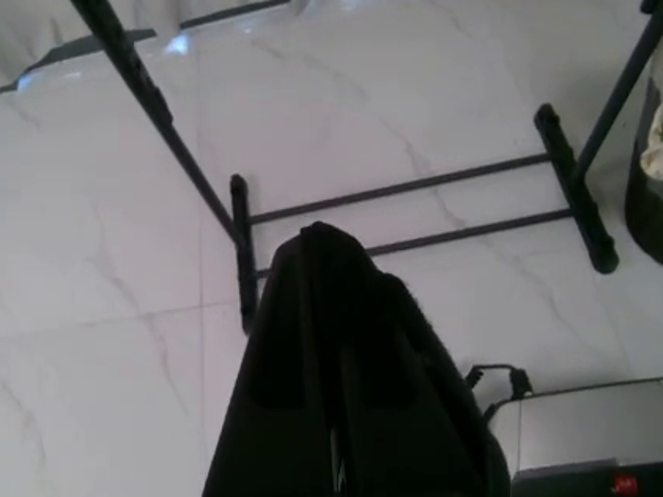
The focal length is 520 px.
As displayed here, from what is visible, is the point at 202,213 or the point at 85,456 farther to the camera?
the point at 202,213

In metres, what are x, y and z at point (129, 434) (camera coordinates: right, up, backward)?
(-0.410, -0.382, -0.994)

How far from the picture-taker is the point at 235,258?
45.48 inches

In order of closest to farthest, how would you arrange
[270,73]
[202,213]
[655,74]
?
1. [655,74]
2. [202,213]
3. [270,73]

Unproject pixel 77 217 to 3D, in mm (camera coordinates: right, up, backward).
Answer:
(-654, 79, -1258)

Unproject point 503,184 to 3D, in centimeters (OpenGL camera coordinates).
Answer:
(36.8, 13.7, -116.7)

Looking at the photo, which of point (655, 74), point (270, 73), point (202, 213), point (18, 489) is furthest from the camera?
point (270, 73)

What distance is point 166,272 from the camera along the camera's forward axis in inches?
45.56

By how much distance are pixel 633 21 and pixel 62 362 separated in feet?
5.125

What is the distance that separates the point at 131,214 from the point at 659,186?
1090mm

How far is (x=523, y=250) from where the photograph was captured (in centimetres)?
109.5

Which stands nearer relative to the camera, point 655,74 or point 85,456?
point 655,74

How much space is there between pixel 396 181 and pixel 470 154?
17.6cm

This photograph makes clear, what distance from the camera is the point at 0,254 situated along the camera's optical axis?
123.3 centimetres

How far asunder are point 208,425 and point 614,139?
1045mm

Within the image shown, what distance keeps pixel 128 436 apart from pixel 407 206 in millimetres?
769

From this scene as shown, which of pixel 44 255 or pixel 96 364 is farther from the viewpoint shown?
pixel 44 255

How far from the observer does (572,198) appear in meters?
1.115

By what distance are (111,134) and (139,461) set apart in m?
0.878

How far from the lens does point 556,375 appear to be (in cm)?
98.5

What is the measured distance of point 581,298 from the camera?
104.1cm

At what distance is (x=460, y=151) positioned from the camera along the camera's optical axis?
1219 mm

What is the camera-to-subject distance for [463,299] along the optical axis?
1.062 meters
